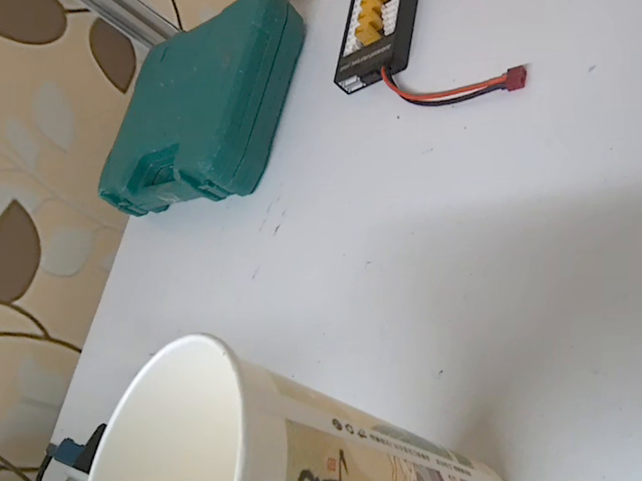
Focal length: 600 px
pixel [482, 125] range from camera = 0.383m.
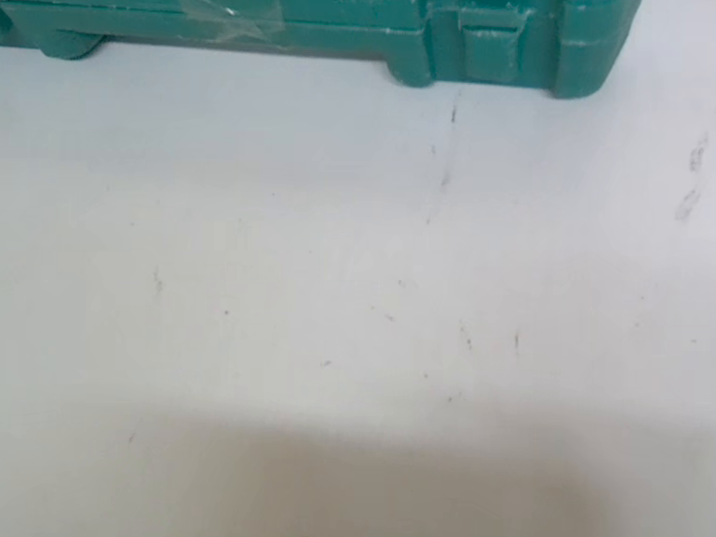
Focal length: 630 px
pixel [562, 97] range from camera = 0.177m.
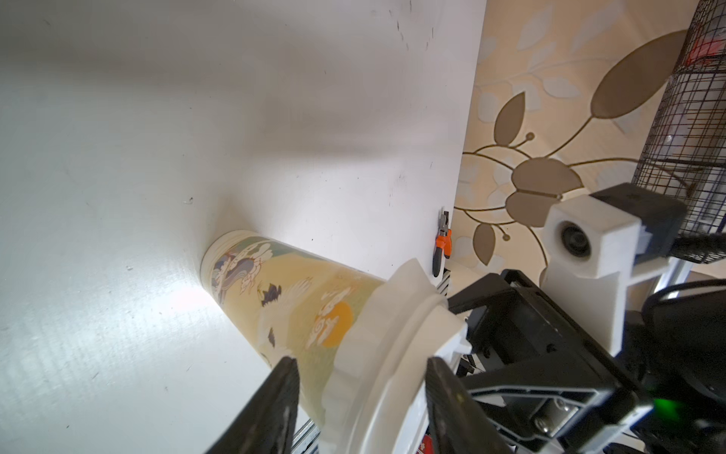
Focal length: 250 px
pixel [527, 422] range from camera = 0.146m.
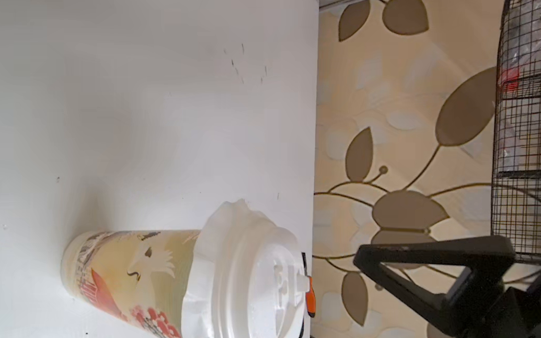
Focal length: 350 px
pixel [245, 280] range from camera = 0.189m.
